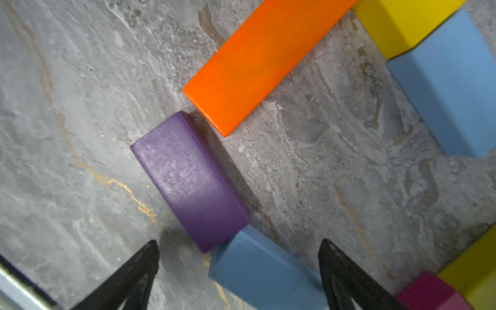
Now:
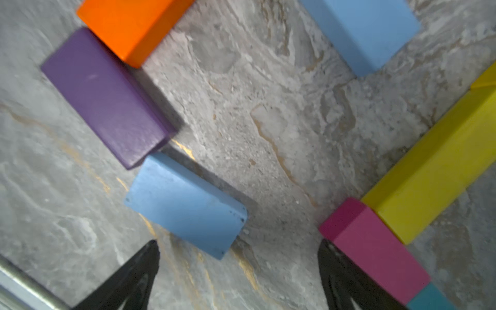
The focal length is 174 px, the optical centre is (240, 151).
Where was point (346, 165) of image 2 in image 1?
[425, 239]
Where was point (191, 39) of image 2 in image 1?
[281, 109]
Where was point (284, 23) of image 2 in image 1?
[375, 97]
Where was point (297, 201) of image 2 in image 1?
[372, 272]
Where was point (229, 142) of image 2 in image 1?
[309, 211]
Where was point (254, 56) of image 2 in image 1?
[343, 128]
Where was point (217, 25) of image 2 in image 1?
[308, 96]
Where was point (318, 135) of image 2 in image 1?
[400, 208]
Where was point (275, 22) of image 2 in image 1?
[367, 95]
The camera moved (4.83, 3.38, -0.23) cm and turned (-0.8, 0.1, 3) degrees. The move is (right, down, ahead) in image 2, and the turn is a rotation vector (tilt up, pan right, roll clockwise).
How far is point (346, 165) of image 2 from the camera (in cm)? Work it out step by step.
Match in image 1: (425, 239)
Lens distortion: small, but non-square pixels can throw off triangulation
Depth by eye: about 10.8 cm
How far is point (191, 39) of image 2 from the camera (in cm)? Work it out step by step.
Match in image 1: (281, 109)
Lens distortion: small, but non-square pixels can throw off triangulation
Depth by eye: about 9.6 cm
